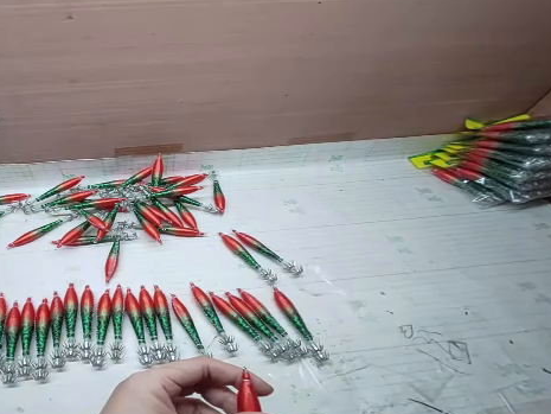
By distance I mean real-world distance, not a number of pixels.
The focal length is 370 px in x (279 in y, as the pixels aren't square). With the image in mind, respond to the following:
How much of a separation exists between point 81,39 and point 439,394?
55.0 centimetres

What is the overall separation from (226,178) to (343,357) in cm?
33.1

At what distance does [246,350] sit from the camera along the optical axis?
1.162ft

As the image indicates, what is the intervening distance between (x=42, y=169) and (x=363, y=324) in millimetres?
465

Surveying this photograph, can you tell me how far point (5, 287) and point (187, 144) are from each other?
33.1 centimetres

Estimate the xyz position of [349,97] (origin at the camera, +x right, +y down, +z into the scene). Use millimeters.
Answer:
(83, -180, 544)

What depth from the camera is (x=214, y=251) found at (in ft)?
1.462

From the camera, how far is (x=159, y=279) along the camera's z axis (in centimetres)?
39.5

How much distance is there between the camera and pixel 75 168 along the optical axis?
468mm

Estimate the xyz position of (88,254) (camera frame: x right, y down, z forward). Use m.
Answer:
(-0.217, 0.074, 0.398)

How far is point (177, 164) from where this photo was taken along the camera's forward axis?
53.0cm

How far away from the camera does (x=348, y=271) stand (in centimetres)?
47.8

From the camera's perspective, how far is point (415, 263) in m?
0.516

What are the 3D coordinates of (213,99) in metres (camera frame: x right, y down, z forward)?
(-0.075, -0.169, 0.459)

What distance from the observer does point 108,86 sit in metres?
0.390

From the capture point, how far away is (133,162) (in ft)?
1.656
